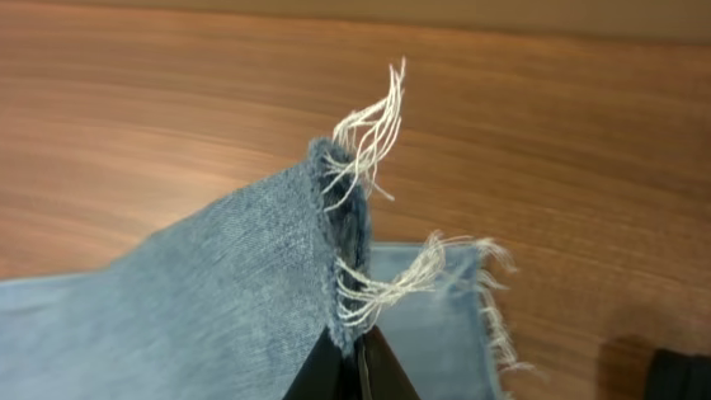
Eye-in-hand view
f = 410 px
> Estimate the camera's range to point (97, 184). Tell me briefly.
Roughly 0.357 m from the viewpoint.
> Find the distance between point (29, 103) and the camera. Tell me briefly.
Roughly 0.414 m from the viewpoint.
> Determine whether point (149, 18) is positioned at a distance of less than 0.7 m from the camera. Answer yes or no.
Yes
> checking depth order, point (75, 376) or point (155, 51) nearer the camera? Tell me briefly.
I'd say point (75, 376).
